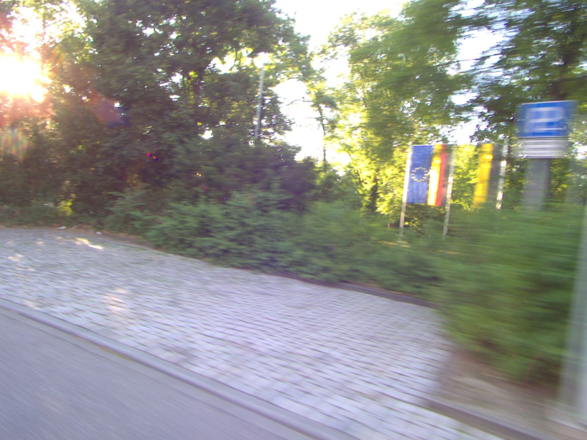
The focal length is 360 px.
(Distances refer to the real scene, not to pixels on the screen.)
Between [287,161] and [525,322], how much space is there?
8129mm

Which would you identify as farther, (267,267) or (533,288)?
(267,267)

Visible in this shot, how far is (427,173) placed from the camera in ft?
87.3

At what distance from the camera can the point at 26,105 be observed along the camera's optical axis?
12665 mm

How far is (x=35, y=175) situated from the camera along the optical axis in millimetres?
13130

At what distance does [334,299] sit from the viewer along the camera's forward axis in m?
6.99

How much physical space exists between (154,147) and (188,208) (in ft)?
12.0

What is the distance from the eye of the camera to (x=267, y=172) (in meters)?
10.1

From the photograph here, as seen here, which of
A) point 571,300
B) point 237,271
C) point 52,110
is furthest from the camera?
point 52,110

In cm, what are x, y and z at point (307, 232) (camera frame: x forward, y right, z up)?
(923, 35, -31)

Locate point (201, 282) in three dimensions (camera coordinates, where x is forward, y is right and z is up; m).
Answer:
(7.23, -1.88, -1.22)

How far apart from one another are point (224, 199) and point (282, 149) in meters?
2.57

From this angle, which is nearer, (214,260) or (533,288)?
(533,288)

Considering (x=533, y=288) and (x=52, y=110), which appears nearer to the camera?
(x=533, y=288)

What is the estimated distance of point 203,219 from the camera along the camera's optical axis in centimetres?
1010

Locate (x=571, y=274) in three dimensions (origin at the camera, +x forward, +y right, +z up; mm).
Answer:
(3815, 2812, -538)

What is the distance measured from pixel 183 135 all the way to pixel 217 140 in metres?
1.95

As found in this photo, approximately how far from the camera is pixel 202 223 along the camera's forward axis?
35.1 feet

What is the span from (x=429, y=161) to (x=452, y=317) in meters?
5.87

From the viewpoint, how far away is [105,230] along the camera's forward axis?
13.7m

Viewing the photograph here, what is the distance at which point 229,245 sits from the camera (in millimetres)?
9380

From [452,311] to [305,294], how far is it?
3235mm

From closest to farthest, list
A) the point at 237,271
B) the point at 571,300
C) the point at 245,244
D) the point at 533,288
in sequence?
the point at 571,300 < the point at 533,288 < the point at 237,271 < the point at 245,244
